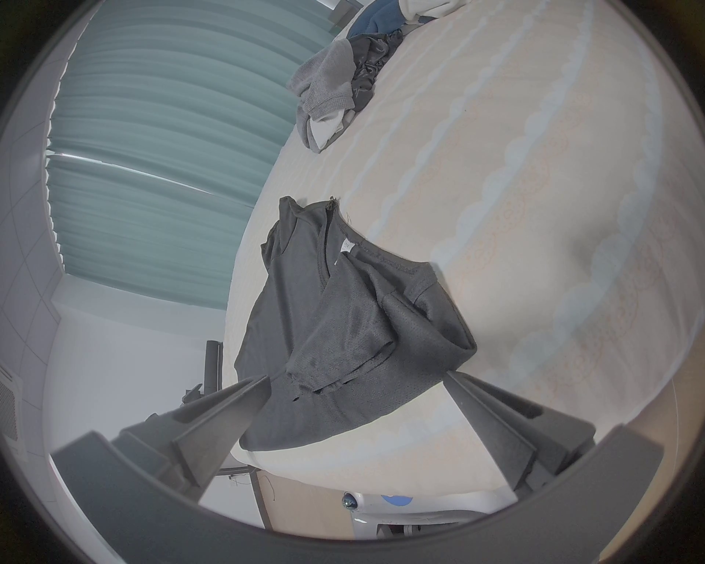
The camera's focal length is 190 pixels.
deeper of the spot at (413, 446) and the spot at (253, 169): The spot at (253, 169)
estimated depth of the spot at (211, 340): 201 cm
nearer of the spot at (373, 180) and the spot at (226, 230): The spot at (373, 180)
the spot at (346, 181) depth (from camera): 24 cm
